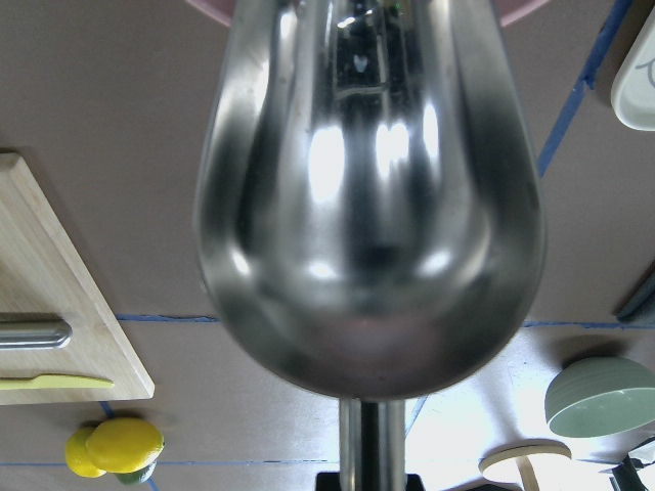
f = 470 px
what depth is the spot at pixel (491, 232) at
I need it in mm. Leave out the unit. 99
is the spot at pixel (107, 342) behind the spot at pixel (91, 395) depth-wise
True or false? False.
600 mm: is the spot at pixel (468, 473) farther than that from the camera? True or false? True.
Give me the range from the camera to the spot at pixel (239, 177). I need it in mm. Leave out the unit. 104
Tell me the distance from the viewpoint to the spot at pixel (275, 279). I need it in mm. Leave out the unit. 98
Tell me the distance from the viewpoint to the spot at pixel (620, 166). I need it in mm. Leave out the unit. 338
